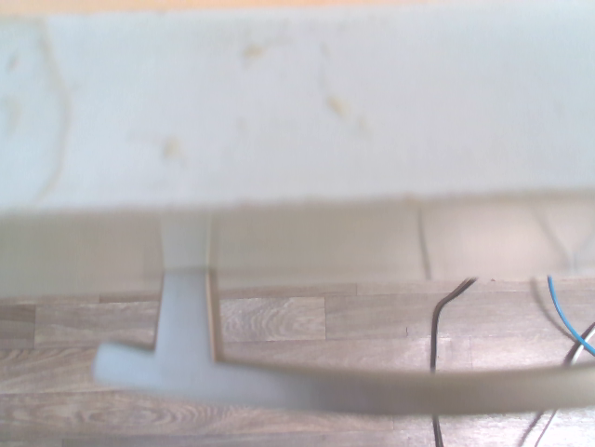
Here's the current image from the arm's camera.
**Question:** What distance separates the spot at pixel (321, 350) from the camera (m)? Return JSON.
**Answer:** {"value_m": 0.857}

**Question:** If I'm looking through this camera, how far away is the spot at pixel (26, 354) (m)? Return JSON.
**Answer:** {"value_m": 0.857}

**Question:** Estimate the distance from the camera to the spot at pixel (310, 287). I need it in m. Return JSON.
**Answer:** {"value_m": 0.875}

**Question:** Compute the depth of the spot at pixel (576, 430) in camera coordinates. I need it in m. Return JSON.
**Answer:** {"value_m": 0.836}

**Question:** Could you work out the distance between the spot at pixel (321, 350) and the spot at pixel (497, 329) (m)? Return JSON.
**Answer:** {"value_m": 0.270}

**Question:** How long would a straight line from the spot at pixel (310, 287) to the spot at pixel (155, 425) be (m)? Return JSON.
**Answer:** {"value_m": 0.304}

